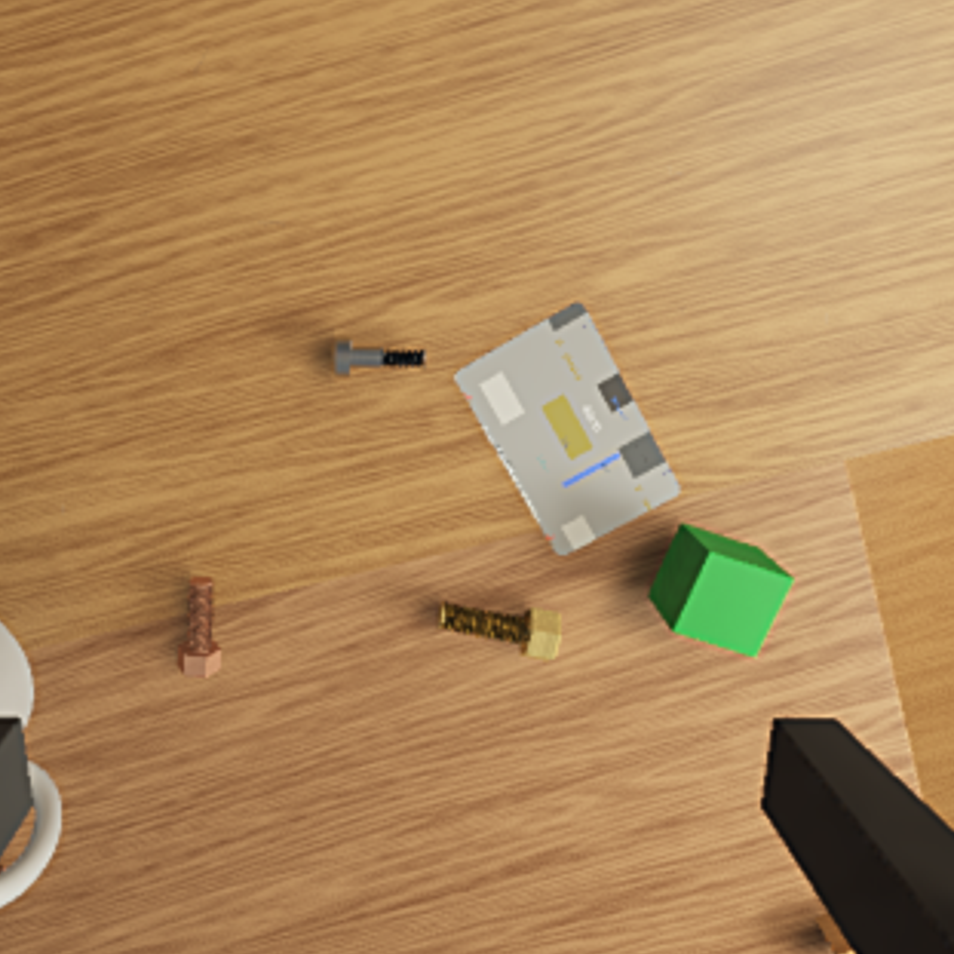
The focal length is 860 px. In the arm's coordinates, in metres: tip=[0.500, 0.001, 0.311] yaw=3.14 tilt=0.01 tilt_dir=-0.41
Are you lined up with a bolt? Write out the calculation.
Bolt: pixel (372, 357)
Going straight down, the gripper lands at: (396, 378)
Gap right in the picture ≈ -0.008 m
Gap up in the picture ≈ 0.010 m
Picture right, in the arm's axes = (cos(yaw), sin(yaw)) = (cos(3.14), sin(3.14)) = (-1.000, 0.002)
Picture up, in the arm's axes = (-sin(yaw), cos(yaw)) = (-0.002, -1.000)
Move = gap right * picture right + gap up * picture up = -0.008 * (-1.000, 0.002) + 0.010 * (-0.002, -1.000) = (0.008, -0.010) m
Target = tip + move = (0.500, 0.001) + (0.008, -0.010) = (0.508, -0.009) m
Length of the move = sqrt(0.008^2 + (-0.010)^2) = 0.013 m
Lined up (within 0.02 m)? 0.013 < 0.02, so yes
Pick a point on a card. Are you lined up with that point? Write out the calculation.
Card: pixel (569, 430)
Going straight down, the gripper lands at: (396, 378)
Gap right in the picture ≈ 0.066 m
Gap up in the picture ≈ -0.020 m
Picture right, in the arm's axes = (cos(yaw), sin(yaw)) = (cos(3.14), sin(3.14)) = (-1.000, 0.002)
Picture up, in the arm's axes = (-sin(yaw), cos(yaw)) = (-0.002, -1.000)
Move = gap right * picture right + gap up * picture up = 0.066 * (-1.000, 0.002) + (-0.020) * (-0.002, -1.000) = (-0.066, 0.020) m
Target = tip + move = (0.500, 0.001) + (-0.066, 0.020) = (0.434, 0.021) m
Length of the move = sqrt((-0.066)^2 + 0.020^2) = 0.069 m
Lined up (within 0.02 m)? 0.069 >= 0.02, so no
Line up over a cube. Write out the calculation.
Cube: pixel (719, 590)
Going straight down, the gripper lands at: (396, 378)
Gap right in the picture ≈ 0.117 m
Gap up in the picture ≈ -0.073 m
Picture right, in the arm's axes = (cos(yaw), sin(yaw)) = (cos(3.14), sin(3.14)) = (-1.000, 0.002)
Picture up, in the arm's axes = (-sin(yaw), cos(yaw)) = (-0.002, -1.000)
Move = gap right * picture right + gap up * picture up = 0.117 * (-1.000, 0.002) + (-0.073) * (-0.002, -1.000) = (-0.117, 0.073) m
Target = tip + move = (0.500, 0.001) + (-0.117, 0.073) = (0.383, 0.074) m
Length of the move = sqrt((-0.117)^2 + 0.073^2) = 0.138 m
Lined up before the move (within 0.02 m)? 0.138 >= 0.02, so no
